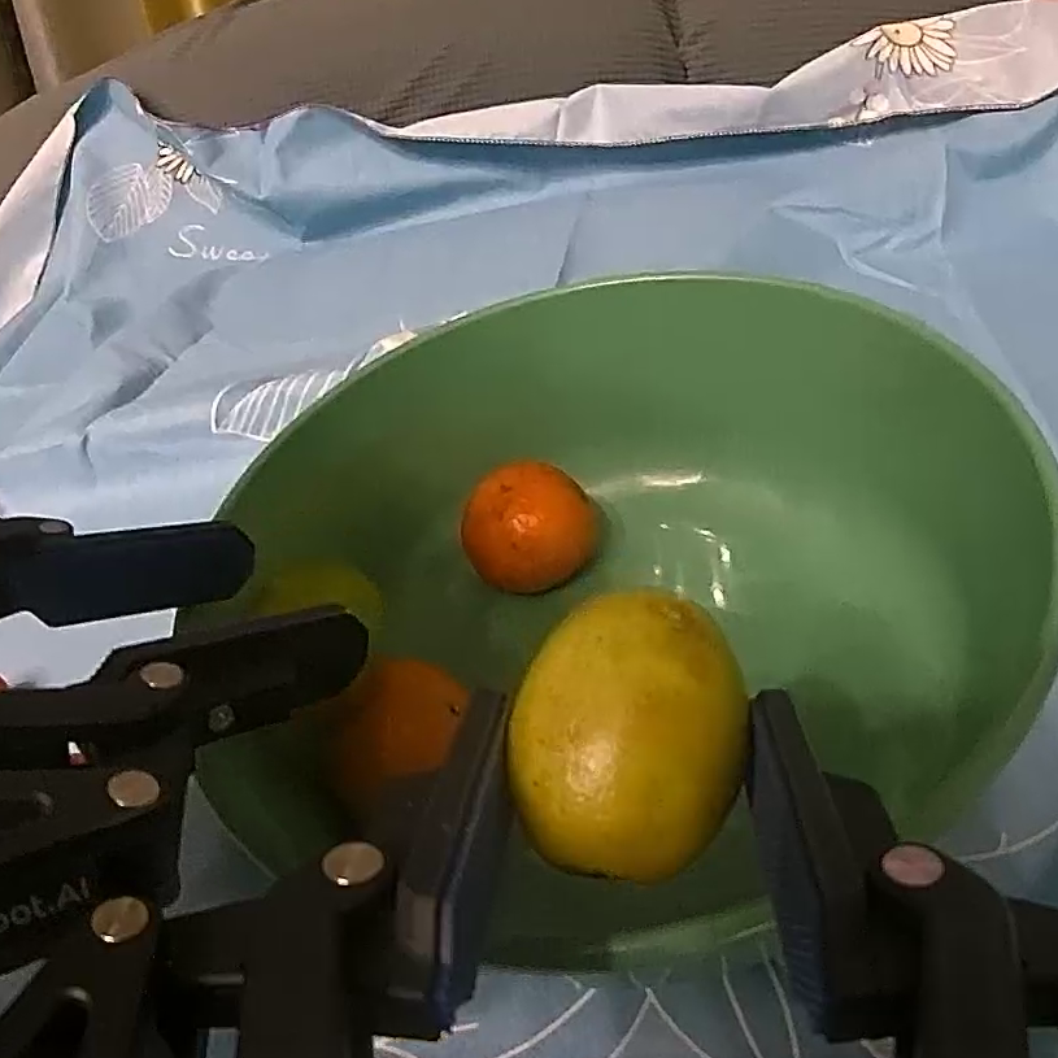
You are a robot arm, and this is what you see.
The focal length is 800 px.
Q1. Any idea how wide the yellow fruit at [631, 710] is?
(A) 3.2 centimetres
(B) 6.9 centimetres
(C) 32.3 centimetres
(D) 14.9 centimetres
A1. A

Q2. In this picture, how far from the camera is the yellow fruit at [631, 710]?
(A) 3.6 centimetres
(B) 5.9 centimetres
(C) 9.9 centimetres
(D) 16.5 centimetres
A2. C

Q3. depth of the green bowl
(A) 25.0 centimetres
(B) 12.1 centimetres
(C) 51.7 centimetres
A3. A

